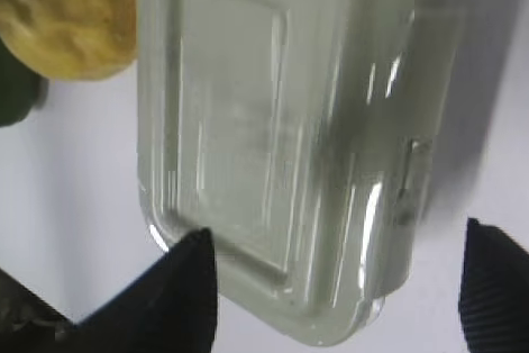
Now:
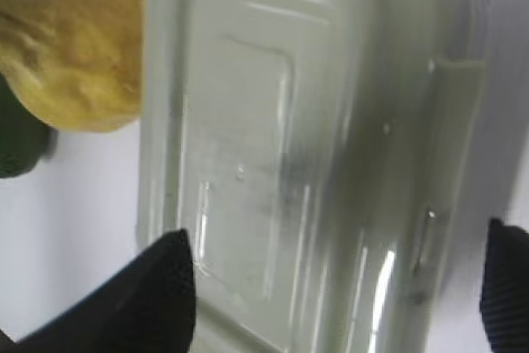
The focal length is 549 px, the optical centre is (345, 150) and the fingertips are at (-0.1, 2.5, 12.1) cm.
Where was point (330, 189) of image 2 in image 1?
[321, 131]
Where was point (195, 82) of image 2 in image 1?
[191, 34]
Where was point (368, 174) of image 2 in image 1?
[356, 116]
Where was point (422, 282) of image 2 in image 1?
[407, 205]
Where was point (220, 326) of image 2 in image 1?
[224, 251]
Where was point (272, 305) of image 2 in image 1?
[270, 230]
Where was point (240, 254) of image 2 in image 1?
[240, 188]
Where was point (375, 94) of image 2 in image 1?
[362, 43]
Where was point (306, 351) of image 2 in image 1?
[303, 268]
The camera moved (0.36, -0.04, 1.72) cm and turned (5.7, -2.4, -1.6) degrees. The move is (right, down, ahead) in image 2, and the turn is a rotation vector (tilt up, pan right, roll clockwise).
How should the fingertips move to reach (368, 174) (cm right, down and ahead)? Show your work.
Match in image 1: (356, 116)
Lens distortion: small
Corrected for the turn = (356, 116) rotated by (-5.7, 2.4, 1.6) degrees = (379, 171)
Shift in x = 379 - 368 = 11 px
Pixels from centre = 379 - 345 = 34 px
Depth = (focal length * move right - pixels from centre * move ahead) / shift = (549 * 0.36 - 34 * 1.72) / 11 = (197.64 - 58.48) / 11 = 139.16 / 11 = 12.7 cm
Right of the camera = (x - centre x) * depth / focal length = (368 - 345) * 12.7 / 549 = 0.5 cm
Down from the camera = (y - centre y) * depth / focal length = (174 - 150) * 12.7 / 549 = 0.6 cm
Offset = (right, down, depth) - fingertips = (0.5, 0.6, 12.7) - (-0.1, 2.5, 12.1) = (0.6, -1.9, 0.6) cm
If I closed now, would that point be between the fingertips? maybe
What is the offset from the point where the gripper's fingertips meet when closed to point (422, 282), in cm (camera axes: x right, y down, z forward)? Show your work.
Match in image 1: (407, 205)
Lens distortion: small, but the parallax is too slight for a reliable depth
Estimated depth ≈ 13.5 cm
Right of the camera = (x - centre x) * depth / focal length = (422 - 345) * 13.5 / 549 = 1.9 cm
Down from the camera = (y - centre y) * depth / focal length = (282 - 150) * 13.5 / 549 = 3.2 cm
Offset = (right, down, depth) - fingertips = (1.9, 3.2, 13.5) - (-0.1, 2.5, 12.1) = (2.0, 0.7, 1.4) cm
If I closed now, would that point be between the fingertips? maybe
